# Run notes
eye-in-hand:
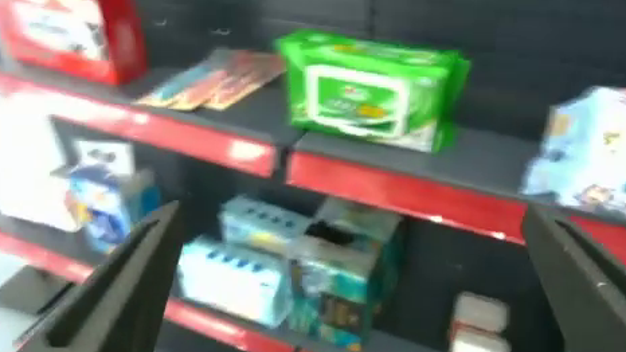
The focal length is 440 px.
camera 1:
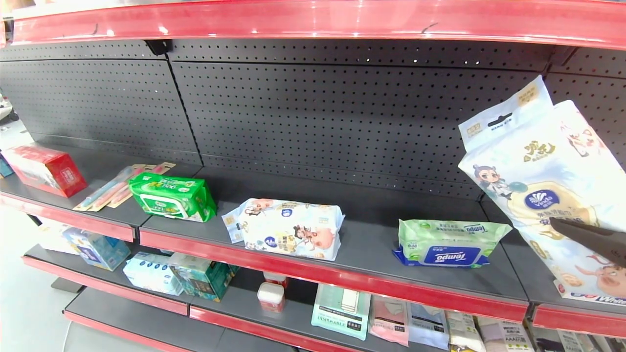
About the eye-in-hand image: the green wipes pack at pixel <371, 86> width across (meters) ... 0.11
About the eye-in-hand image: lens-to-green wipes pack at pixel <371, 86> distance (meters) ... 0.47
